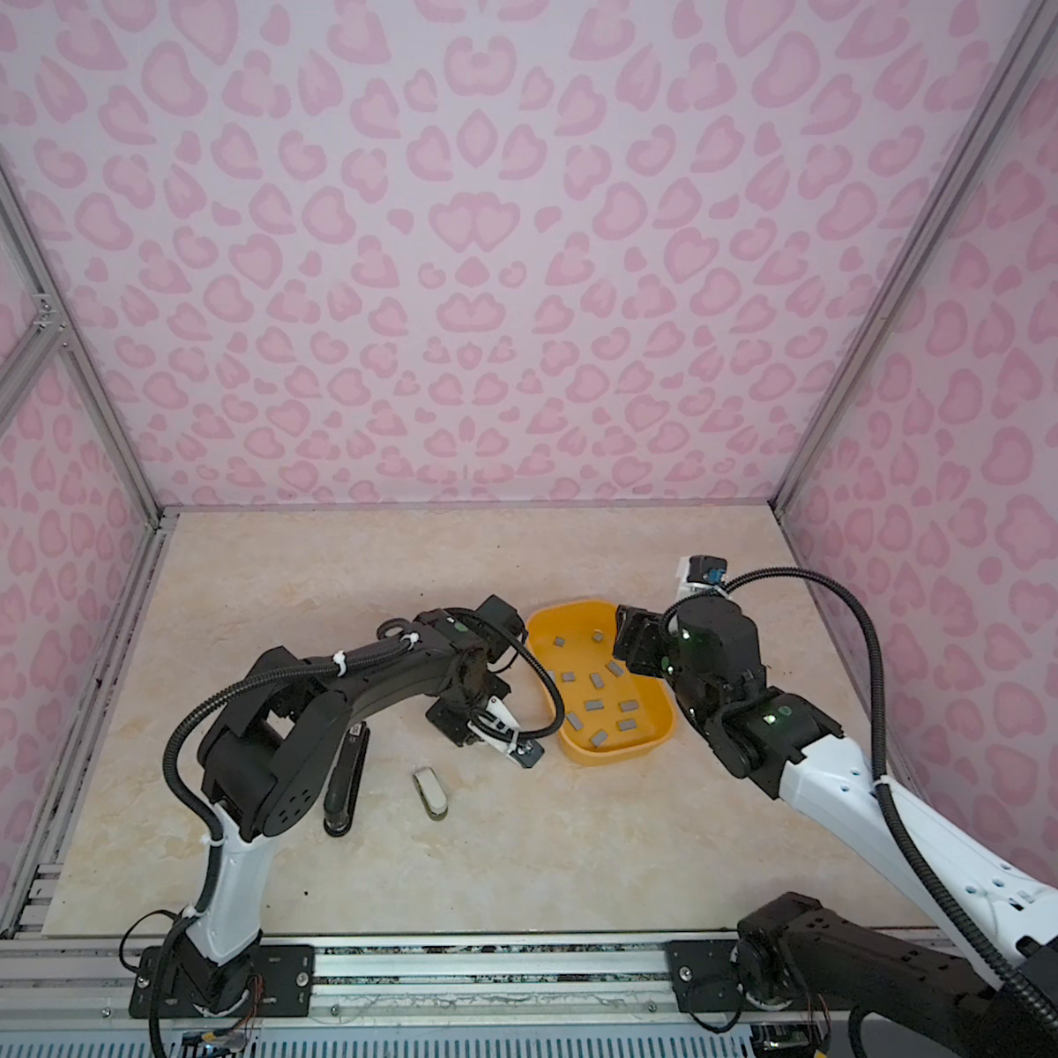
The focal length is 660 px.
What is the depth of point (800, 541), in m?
1.224
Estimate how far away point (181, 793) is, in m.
0.503
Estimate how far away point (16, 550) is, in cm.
90.0
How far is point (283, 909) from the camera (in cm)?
80.1
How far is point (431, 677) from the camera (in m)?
0.666
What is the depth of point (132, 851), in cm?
84.9
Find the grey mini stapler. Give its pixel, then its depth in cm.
(430, 787), 86.0 cm
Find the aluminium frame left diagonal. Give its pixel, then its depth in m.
(48, 331), 0.915 m
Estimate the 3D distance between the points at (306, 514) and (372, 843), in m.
0.618
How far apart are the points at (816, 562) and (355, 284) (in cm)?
92.3
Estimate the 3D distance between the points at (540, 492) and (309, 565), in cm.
45.5
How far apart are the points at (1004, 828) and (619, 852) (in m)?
0.468
